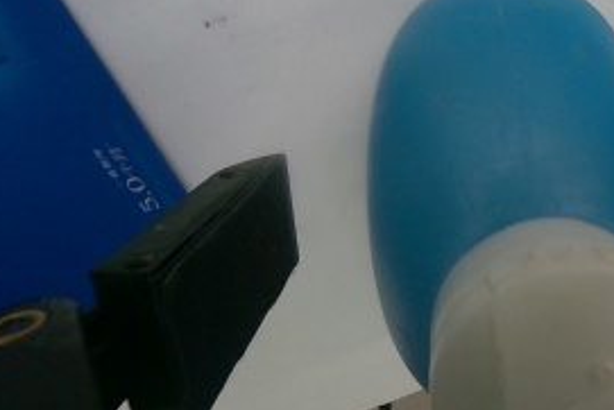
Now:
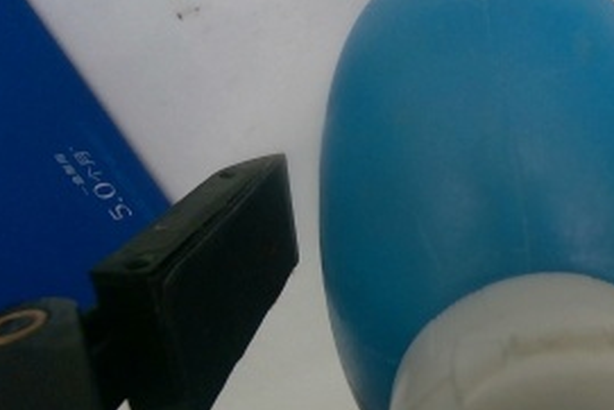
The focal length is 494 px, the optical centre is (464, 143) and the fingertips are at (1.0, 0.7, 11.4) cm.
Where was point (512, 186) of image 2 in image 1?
[525, 158]
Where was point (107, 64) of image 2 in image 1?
[139, 68]
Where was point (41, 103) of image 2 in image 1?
[79, 102]
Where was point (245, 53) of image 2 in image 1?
[267, 59]
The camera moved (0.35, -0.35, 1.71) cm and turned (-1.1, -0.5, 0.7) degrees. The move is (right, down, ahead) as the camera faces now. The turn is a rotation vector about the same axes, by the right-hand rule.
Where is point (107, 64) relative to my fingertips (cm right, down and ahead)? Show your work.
Match in image 1: (139, 68)
Lens distortion: small
Corrected for the turn = (139, 68) rotated by (1.1, 0.5, -0.7) degrees = (143, 63)
Shift in x = 143 - 107 = 36 px
Pixels from centre = 143 - 464 = -321 px
Depth = (focal length × move right - pixels from centre × move ahead) / shift = (494 × 0.35 - (-321) × 1.71) / 36 = (172.9 - (-548.91)) / 36 = 721.81 / 36 = 20.1 cm
Right of the camera ≈ -14.7 cm
Down from the camera ≈ -3.3 cm
From the fingertips = (right, down, depth) - fingertips = (-14.7, -3.3, 20.1) - (1.0, 0.7, 11.4) = (-15.7, -4.0, 8.7) cm
Would closing now pinch that exact spot? no
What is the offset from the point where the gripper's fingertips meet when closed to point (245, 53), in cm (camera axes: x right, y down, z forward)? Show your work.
Match in image 1: (267, 59)
Lens distortion: small
Corrected for the turn = (267, 59) rotated by (1.1, 0.5, -0.7) degrees = (270, 52)
Shift in x = 270 - 245 = 25 px
Pixels from centre = 270 - 464 = -194 px
Depth = (focal length × move right - pixels from centre × move ahead) / shift = (494 × 0.35 - (-194) × 1.71) / 25 = (172.9 - (-331.74)) / 25 = 504.64 / 25 = 20.2 cm
Right of the camera = (x - centre x) × depth / focal length = (245 - 464) × 20.2 / 494 = -9.0 cm
Down from the camera = (y - centre y) × depth / focal length = (53 - 143) × 20.2 / 494 = -3.7 cm
From the fingertips = (right, down, depth) - fingertips = (-9.0, -3.7, 20.2) - (1.0, 0.7, 11.4) = (-10.0, -4.4, 8.8) cm
Would closing now pinch that exact spot? no
